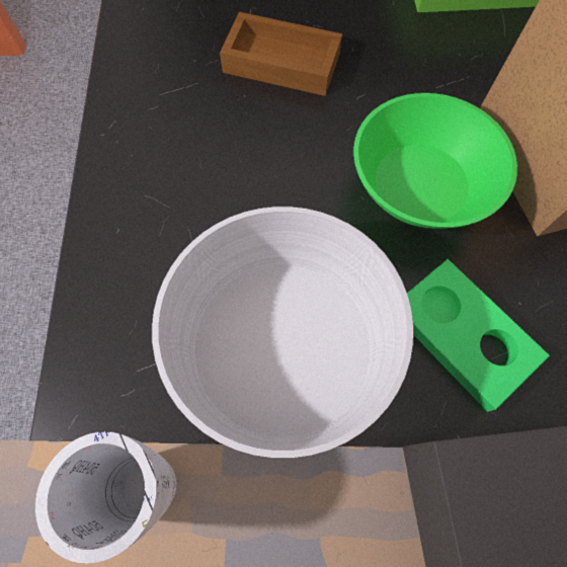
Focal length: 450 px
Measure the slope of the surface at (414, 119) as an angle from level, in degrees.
59 deg
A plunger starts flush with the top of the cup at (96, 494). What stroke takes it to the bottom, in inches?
3.0 inches
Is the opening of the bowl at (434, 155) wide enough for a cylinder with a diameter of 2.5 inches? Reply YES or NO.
YES
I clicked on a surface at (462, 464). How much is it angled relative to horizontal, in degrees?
0 deg
